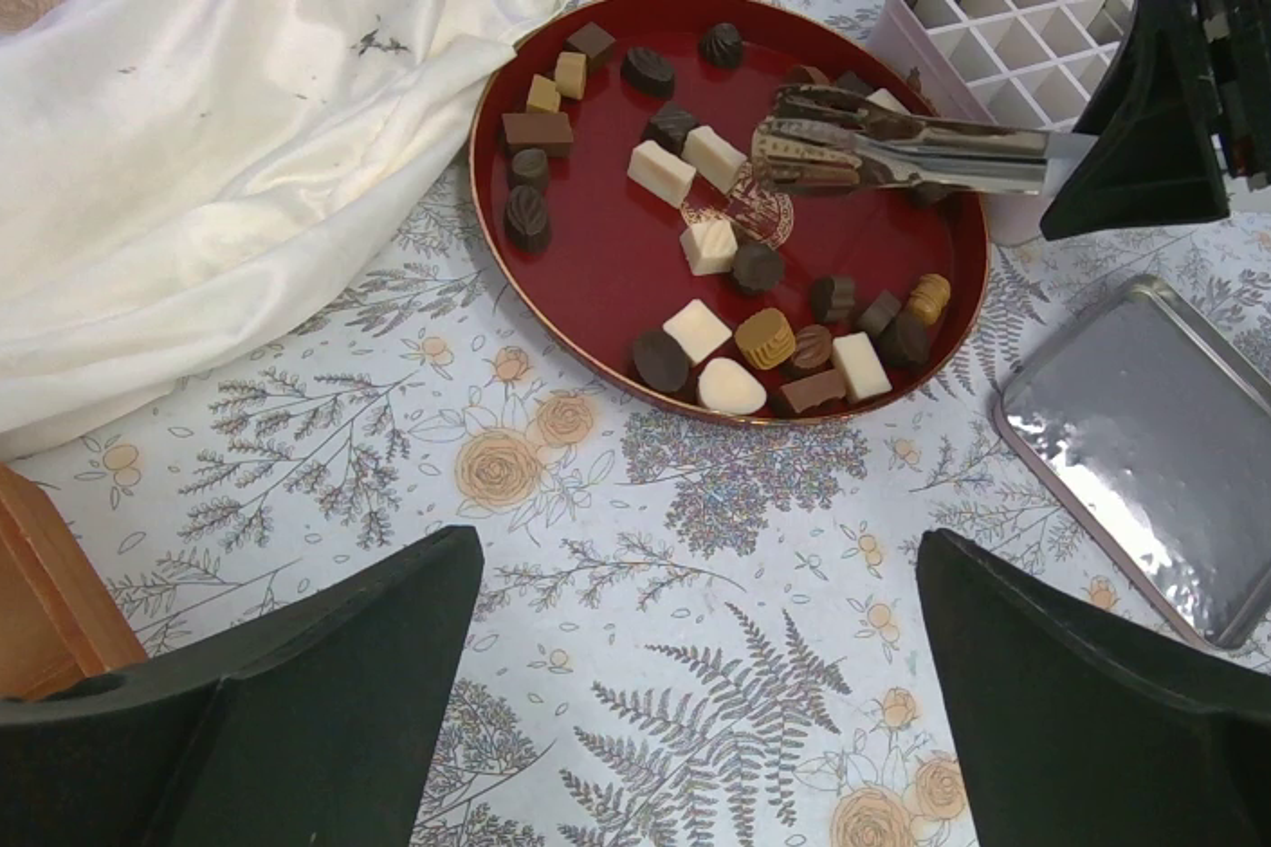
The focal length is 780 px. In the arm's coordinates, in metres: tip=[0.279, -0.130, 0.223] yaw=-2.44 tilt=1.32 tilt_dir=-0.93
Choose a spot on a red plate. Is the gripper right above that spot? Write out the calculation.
Red plate: at (612, 273)
Where the gripper would land: (596, 689)
Error right in the image ≈ -0.007 m (measured in the arm's xy plane; from this camera angle, the point appears right of the landing spot)
Error up in the image ≈ 0.215 m
Image right, in the arm's axes = (cos(yaw), sin(yaw)) = (cos(-2.44), sin(-2.44)) = (-0.764, -0.645)
Image up, in the arm's axes = (-sin(yaw), cos(yaw)) = (0.645, -0.764)
Move = error right · image right + error up · image up = -0.007 · (-0.764, -0.645) + 0.215 · (0.645, -0.764) = (0.144, -0.160) m
New position = tip + move = (0.279, -0.130) + (0.144, -0.160) = (0.423, -0.290) m
Distance to move = √(0.144² + (-0.160)²) = 0.215 m
Lined up (within 0.02 m)? 0.215 ≥ 0.02, so no
